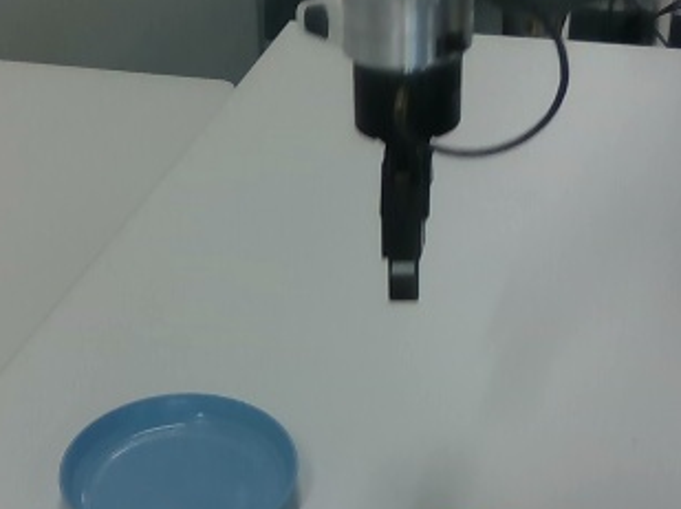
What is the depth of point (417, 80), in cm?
89.9
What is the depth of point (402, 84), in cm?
92.6
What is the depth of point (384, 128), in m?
0.920
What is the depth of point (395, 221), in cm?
91.5
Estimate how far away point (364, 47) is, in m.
0.892
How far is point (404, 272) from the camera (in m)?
0.951
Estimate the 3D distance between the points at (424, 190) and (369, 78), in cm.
9.0
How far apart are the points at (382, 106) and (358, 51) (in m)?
0.041
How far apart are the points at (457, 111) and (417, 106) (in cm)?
3.7
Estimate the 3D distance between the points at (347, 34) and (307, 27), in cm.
5.9
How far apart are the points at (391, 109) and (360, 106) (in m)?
0.026
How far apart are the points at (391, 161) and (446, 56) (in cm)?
8.1
